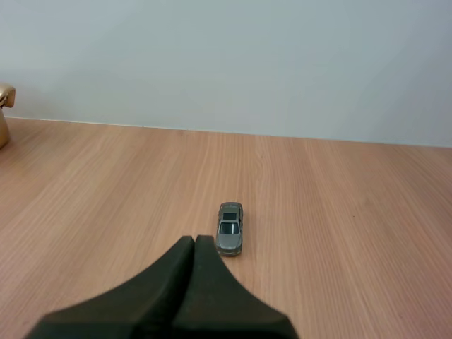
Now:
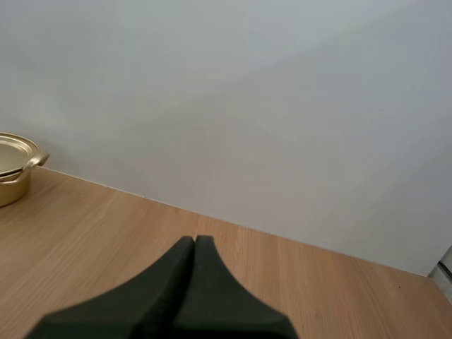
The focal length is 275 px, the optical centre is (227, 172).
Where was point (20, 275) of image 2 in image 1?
[11, 218]
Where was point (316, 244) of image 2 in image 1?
[349, 138]
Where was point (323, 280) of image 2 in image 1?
[366, 170]
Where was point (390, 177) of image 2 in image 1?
[436, 24]
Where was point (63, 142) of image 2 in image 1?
[33, 80]
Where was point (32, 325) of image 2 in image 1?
[32, 261]
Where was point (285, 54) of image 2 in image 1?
out of view
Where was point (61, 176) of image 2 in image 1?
[44, 123]
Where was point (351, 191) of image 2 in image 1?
[384, 57]
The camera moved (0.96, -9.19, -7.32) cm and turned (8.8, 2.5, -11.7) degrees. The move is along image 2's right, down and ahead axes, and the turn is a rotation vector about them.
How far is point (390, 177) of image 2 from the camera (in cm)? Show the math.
Match in image 1: (436, 24)
Lens distortion: small
Without the rotation = (436, 24) rotated by (-8.8, -2.5, 11.7) degrees = (426, 117)
Parallax in y = 117 - 177 = -60 px
Pixels from centre = 117 - 172 = -55 px
Depth = (focal length · move down - pixels from centre · move ahead) / parallax = (275 · (-9.19) - (-55) · (-7.32)) / (-60) = (-2527.25 - 402.6) / (-60) = -2929.85 / (-60) = 48.8 cm
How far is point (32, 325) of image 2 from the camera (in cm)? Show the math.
Match in image 1: (32, 261)
Lens distortion: small
Without the rotation = (32, 261) rotated by (-8.8, -2.5, 11.7) degrees = (-18, 266)
Parallax in y = 266 - 325 = -59 px
Pixels from centre = 266 - 172 = 94 px
Depth = (focal length · move down - pixels from centre · move ahead) / parallax = (275 · (-9.19) - 94 · (-7.32)) / (-59) = (-2527.25 - (-688.08)) / (-59) = -1839.17 / (-59) = 31.2 cm
